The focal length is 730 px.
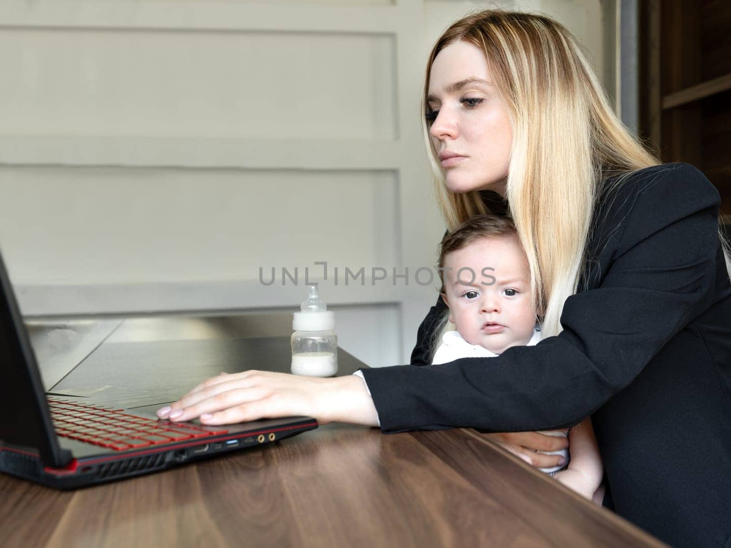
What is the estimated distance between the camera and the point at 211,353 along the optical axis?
148 cm

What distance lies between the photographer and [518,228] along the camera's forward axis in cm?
122

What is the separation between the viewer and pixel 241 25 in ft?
7.82

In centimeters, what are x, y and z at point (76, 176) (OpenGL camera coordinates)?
(-94, 32, -237)

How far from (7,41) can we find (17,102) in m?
0.20

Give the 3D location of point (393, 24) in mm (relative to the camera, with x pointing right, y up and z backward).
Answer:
(93, 835, -2433)

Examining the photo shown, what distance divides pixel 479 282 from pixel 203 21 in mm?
1545

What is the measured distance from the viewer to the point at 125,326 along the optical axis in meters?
1.85

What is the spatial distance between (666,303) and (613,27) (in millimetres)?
1870

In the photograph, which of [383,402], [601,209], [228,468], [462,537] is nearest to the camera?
[462,537]

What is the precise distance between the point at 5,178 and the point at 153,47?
64 centimetres

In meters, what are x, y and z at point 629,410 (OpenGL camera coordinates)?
(0.38, -0.19, -1.03)

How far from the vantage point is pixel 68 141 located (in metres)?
2.33

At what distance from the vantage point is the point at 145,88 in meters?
2.39

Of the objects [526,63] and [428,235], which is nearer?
[526,63]

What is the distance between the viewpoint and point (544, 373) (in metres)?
0.84

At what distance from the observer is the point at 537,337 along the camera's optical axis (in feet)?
4.12

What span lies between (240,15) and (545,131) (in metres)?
1.48

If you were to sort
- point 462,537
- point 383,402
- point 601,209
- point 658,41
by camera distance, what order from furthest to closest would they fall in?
point 658,41, point 601,209, point 383,402, point 462,537

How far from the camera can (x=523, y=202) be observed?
3.99 ft

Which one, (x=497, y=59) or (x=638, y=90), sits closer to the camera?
(x=497, y=59)

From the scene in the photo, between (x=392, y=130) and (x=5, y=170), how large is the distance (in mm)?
1264
